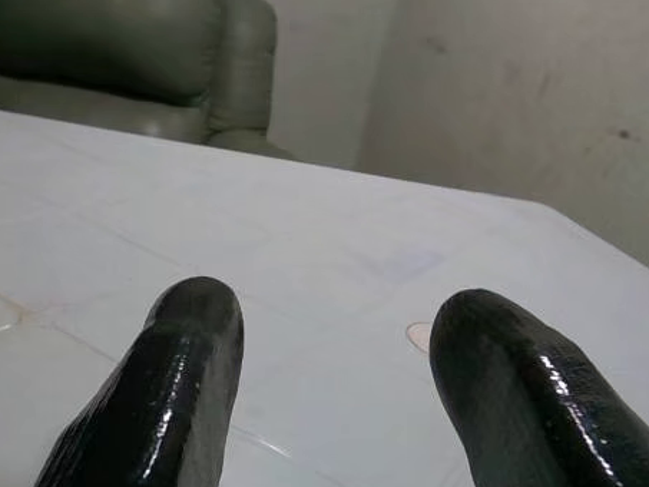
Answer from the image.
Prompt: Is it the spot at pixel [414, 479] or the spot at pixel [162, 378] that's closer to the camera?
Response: the spot at pixel [162, 378]

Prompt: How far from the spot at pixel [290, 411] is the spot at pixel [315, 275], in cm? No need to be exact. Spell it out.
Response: sixteen centimetres

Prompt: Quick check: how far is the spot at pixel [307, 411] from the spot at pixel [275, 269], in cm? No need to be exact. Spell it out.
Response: fifteen centimetres

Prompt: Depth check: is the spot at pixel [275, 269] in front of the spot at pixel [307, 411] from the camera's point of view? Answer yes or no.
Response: no

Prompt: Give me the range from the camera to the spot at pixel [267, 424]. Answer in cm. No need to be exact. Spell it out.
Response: twenty-six centimetres

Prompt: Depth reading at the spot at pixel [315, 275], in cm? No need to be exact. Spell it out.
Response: forty-two centimetres

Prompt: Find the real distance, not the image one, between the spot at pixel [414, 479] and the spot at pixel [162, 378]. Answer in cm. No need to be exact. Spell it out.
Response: twenty-one centimetres

